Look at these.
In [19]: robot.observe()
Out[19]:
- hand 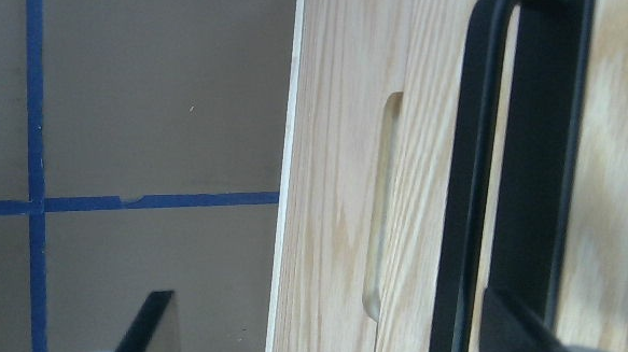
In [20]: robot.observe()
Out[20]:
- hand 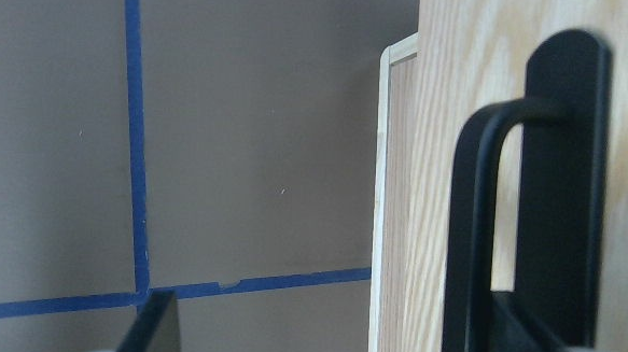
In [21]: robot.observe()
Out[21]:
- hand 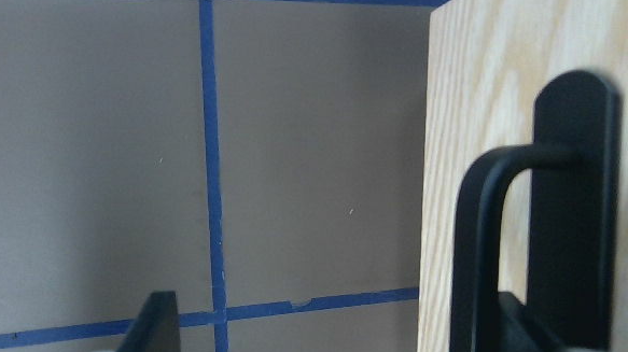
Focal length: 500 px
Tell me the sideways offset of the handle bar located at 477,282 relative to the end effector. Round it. Lining my fingers up with the handle bar located at 477,282 takes a sideways move of 0.04 meters right.
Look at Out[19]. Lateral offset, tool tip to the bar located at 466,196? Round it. The lateral shift required before the jaws line up with the bar located at 466,196 is 0.05 meters right.
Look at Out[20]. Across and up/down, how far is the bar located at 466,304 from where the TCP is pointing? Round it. Aiming the tool tip at the bar located at 466,304 without moving forward requires 0.04 meters right and 0.01 meters up.
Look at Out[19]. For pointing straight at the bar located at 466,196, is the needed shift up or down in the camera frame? In the camera picture, the vertical way to aim at the bar located at 466,196 is up.
